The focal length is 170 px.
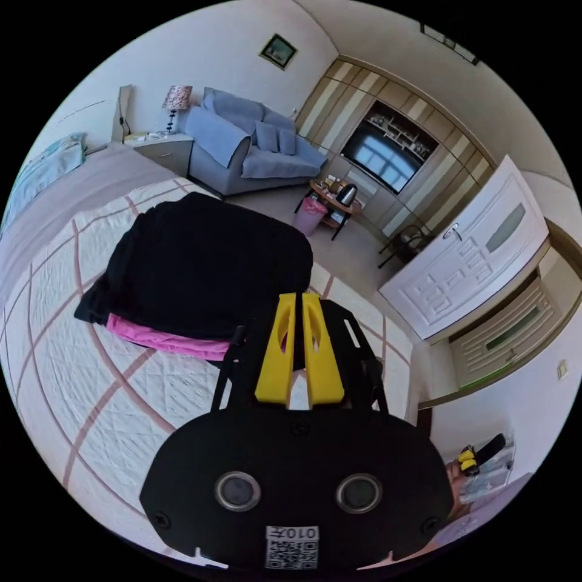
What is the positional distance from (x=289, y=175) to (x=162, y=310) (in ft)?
7.402

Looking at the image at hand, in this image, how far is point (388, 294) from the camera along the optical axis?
1.772m

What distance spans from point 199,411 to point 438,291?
2127 millimetres

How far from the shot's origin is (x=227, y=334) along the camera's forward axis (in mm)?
207

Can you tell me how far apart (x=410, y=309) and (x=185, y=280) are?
214.3cm

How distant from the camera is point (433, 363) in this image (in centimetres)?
163.1

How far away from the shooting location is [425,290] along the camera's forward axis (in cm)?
151.3

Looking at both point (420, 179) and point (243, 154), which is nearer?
point (243, 154)

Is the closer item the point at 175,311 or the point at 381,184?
the point at 175,311

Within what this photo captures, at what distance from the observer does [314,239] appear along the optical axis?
5.809 ft

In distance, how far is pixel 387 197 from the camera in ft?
8.075

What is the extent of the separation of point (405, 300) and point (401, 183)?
2178mm

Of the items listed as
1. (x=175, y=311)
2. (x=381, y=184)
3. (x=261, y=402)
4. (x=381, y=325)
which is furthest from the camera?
(x=381, y=184)

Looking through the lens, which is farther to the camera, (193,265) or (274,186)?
(274,186)

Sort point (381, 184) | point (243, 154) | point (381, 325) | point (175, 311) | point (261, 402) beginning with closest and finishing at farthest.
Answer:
point (261, 402) < point (175, 311) < point (381, 325) < point (243, 154) < point (381, 184)

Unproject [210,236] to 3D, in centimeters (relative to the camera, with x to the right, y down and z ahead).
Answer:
(-14.0, -10.4, 26.0)

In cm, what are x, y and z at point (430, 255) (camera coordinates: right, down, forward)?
(136.6, -41.3, 132.4)

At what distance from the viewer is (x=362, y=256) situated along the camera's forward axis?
7.027 feet

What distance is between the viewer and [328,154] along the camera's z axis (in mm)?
2380

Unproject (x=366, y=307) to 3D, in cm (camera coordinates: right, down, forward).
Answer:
(19.5, 2.7, 42.4)

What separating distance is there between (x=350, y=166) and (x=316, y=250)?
2.126 meters

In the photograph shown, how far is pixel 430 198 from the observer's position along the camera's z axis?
2.063 metres

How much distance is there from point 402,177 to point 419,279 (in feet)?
6.787
